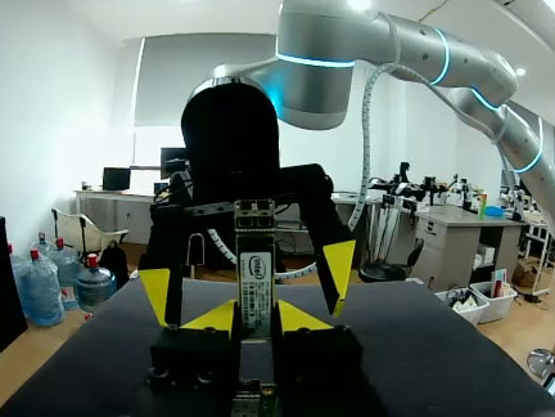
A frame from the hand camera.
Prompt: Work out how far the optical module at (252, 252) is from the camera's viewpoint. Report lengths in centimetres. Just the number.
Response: 9.7

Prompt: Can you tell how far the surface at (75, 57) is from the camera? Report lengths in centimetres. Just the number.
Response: 172.4

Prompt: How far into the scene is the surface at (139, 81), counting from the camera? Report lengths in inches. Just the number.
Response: 104.3

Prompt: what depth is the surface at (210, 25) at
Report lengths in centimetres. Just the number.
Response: 242.7

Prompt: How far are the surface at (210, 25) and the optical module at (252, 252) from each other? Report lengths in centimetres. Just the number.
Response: 317.8

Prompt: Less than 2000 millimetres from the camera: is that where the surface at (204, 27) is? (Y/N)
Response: N

